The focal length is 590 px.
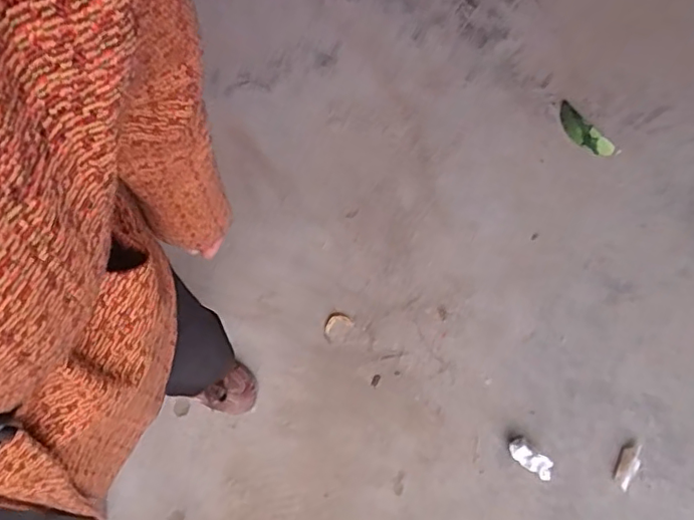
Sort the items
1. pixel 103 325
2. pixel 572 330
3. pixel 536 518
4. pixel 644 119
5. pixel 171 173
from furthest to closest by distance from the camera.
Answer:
pixel 644 119 > pixel 572 330 > pixel 536 518 > pixel 171 173 > pixel 103 325

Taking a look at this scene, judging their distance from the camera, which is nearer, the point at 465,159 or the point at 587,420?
the point at 587,420

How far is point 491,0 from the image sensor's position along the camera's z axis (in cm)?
153.5

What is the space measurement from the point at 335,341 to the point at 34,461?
82.9cm

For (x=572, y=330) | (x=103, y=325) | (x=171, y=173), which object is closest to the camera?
(x=103, y=325)

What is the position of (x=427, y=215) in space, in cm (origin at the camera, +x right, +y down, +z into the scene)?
(17.2, -9.6, 129.1)

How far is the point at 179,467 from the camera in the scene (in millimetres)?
1117

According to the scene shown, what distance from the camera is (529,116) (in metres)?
1.383

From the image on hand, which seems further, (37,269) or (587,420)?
(587,420)

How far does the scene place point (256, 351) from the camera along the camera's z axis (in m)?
1.188

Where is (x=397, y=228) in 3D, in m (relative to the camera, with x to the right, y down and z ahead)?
(0.107, -0.068, 1.284)

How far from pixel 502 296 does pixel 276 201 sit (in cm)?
51.9

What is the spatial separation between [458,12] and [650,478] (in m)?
1.109

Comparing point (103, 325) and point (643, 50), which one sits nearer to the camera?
point (103, 325)

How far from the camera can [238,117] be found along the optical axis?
4.439 ft

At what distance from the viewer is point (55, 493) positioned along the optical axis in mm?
440

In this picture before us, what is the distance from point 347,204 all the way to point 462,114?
13.65 inches

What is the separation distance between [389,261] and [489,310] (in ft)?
0.743

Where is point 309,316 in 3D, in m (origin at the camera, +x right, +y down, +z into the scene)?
(-0.077, 0.116, 1.211)

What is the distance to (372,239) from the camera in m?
1.278

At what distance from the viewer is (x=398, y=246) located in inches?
49.92

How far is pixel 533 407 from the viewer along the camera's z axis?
46.68 inches

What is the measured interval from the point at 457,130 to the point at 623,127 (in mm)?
377
